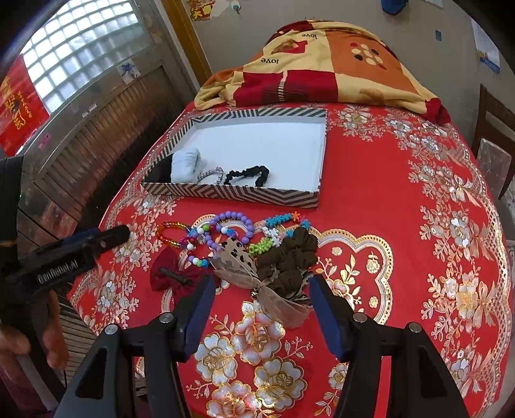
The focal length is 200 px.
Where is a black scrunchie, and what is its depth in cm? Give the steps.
Position in the image: (253, 171)
Edge pixels: (226, 174), (267, 176)
Size in pixels = sqrt((267 - 226)^2 + (176 - 174)^2) = 41 px
Real size ≈ 6.4 cm
Depth = focal length * real size / size in pixels = 200 * 6.4 / 41 = 31.2 cm
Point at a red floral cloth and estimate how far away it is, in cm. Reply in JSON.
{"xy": [405, 196], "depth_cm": 23.3}
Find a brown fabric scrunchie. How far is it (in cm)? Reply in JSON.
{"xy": [294, 256], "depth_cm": 20.8}
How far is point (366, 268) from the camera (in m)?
0.202
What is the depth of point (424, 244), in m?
0.192
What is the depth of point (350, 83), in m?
0.349
